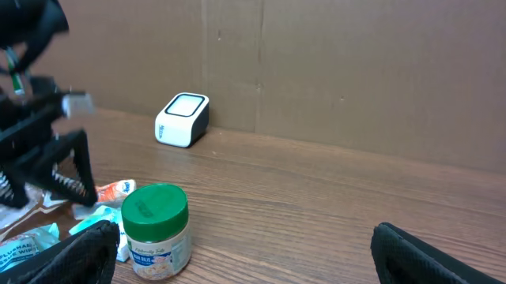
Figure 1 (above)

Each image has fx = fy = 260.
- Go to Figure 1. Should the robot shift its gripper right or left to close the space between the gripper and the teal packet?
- left
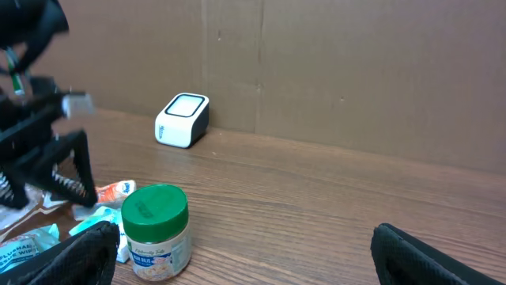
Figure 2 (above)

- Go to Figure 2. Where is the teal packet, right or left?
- left
